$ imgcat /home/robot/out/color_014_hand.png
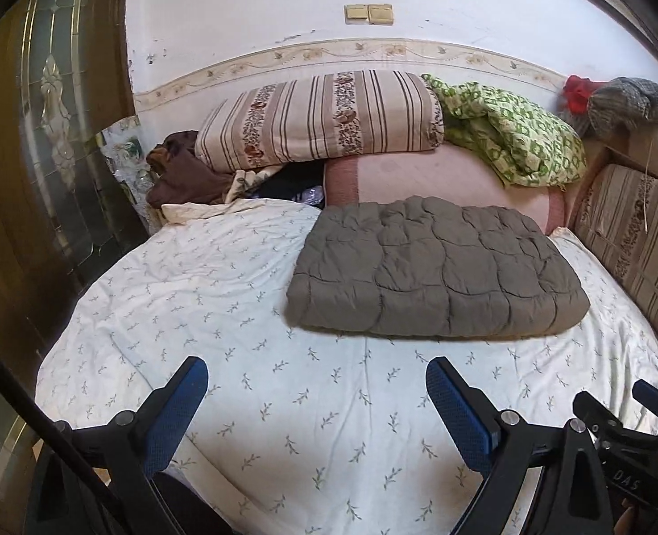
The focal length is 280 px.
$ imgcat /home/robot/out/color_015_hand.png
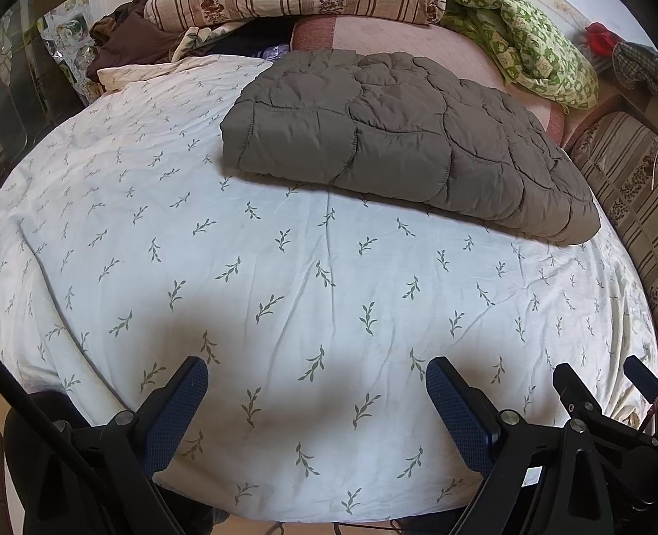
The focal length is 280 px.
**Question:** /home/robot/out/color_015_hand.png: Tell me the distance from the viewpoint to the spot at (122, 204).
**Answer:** About 9.8 inches.

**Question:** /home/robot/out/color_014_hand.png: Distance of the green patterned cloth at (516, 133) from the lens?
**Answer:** About 21.9 inches.

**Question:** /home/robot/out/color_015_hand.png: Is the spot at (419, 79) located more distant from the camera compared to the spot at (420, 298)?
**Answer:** Yes.

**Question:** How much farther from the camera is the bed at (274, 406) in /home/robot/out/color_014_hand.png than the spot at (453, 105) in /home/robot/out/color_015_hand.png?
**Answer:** 2.1 inches.

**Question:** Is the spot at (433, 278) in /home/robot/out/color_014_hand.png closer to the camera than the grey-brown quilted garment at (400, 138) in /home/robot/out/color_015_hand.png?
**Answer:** No.

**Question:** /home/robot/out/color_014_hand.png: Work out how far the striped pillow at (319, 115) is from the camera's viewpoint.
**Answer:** About 28.4 inches.

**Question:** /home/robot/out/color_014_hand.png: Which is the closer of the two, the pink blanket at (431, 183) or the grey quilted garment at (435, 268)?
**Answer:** The grey quilted garment.

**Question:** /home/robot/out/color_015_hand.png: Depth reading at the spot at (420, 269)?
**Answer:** About 10.0 inches.

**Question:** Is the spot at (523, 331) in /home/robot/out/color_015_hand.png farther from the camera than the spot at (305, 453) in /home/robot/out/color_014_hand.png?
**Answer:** No.

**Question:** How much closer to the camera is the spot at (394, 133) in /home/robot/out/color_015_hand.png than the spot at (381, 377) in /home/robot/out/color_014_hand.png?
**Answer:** 4.3 inches.

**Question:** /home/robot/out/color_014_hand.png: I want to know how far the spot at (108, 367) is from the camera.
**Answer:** About 12.7 inches.

